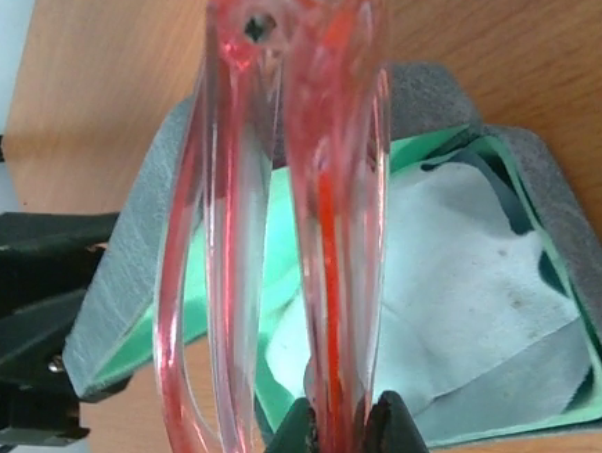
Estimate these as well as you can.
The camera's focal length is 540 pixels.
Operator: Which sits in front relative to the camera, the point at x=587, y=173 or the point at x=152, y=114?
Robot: point at x=587, y=173
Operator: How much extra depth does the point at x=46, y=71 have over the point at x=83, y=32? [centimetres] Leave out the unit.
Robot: 9.7
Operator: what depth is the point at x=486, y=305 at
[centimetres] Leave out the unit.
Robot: 12.8
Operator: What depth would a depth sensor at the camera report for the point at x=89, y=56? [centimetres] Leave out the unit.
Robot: 36.1
